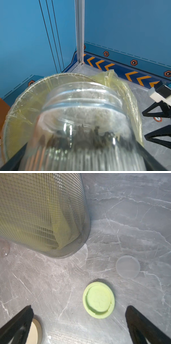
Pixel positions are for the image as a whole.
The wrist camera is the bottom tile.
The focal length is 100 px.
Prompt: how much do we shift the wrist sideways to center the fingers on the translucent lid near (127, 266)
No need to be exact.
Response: 12 centimetres to the right

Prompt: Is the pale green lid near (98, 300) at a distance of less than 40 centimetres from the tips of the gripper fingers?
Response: yep

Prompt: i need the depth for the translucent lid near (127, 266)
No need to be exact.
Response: ~24 centimetres

